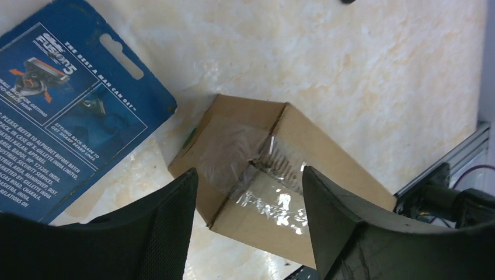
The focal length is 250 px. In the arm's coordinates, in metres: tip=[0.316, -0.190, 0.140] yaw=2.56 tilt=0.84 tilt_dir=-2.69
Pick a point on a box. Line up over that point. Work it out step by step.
Box: at (251, 146)
Spot straight below the gripper: (244, 169)
Offset right in the picture: about 0.007 m
Offset up in the picture: about 0.013 m
Picture right, in the arm's axes = (cos(yaw), sin(yaw)) = (cos(2.56), sin(2.56)) = (-0.836, 0.549)
Picture up, in the arm's axes = (-sin(yaw), cos(yaw)) = (-0.549, -0.836)
Move = offset right * picture right + offset up * picture up = 0.007 * (-0.836, 0.549) + 0.013 * (-0.549, -0.836) = (-0.013, -0.007) m
Target = tip + move = (0.316, -0.190) + (-0.013, -0.007) = (0.303, -0.197) m
Distance to move = sqrt((-0.013)^2 + (-0.007)^2) = 0.015 m
Lined up already (within 0.02 m)? 0.015 < 0.02, so yes
